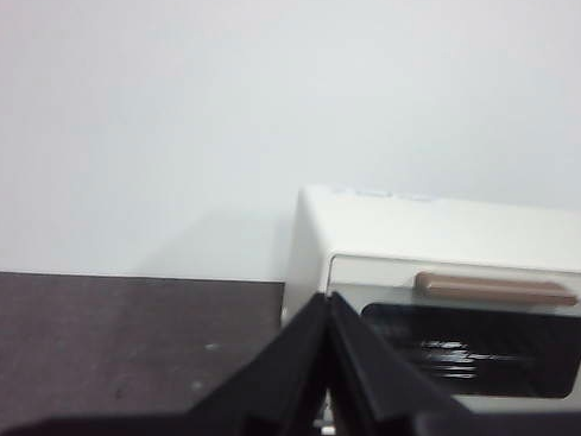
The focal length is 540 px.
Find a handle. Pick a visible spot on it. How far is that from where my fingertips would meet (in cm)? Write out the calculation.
Where the fingertips would meet: pixel (330, 331), depth ≈ 12.3 cm
Handle: pixel (431, 284), depth ≈ 43.9 cm
Forward = object depth - fingertip depth = 43.9 - 12.3 = 31.6 cm
Right of the fingertips ≈ 8.5 cm
Down from the fingertips ≈ 3.8 cm
Straight-line distance = √(forward² + right² + down²) = √(31.6² + 8.5² + 3.8²) = 32.9 cm
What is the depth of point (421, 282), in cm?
44.7
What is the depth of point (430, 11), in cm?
74.8
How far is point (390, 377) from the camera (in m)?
0.09
